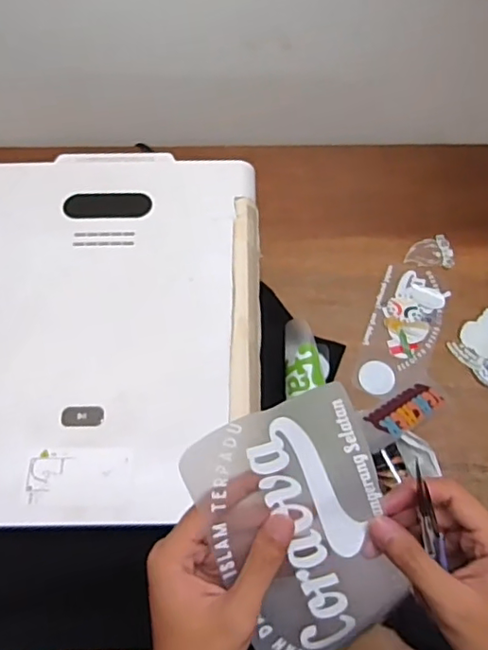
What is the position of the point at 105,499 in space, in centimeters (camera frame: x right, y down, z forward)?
(-15.2, 19.1, 61.8)

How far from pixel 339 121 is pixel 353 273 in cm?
31.6

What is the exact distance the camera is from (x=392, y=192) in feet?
3.31

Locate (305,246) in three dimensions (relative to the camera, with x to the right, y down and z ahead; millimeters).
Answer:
(107, -137, 968)

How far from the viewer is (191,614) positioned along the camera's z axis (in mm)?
314

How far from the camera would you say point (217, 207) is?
30.63 inches

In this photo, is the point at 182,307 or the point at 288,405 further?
the point at 182,307

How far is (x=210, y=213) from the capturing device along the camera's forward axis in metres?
0.77

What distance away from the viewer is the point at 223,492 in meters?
0.33

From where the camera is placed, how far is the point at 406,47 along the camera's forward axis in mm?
938

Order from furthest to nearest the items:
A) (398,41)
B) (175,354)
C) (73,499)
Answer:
(398,41) → (175,354) → (73,499)

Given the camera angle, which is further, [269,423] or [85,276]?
[85,276]

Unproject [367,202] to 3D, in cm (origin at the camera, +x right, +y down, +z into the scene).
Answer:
(22.3, -22.2, 99.9)

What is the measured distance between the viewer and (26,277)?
73.6 centimetres

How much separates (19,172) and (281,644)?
0.71m

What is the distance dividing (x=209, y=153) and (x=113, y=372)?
54.2 centimetres

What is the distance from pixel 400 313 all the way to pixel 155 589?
66.9 cm

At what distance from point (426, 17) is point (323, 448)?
836 mm

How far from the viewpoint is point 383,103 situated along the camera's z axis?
1015mm

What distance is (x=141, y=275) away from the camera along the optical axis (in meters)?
0.73

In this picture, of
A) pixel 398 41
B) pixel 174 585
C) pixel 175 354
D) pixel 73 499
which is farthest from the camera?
pixel 398 41

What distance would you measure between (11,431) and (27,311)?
15.4 centimetres
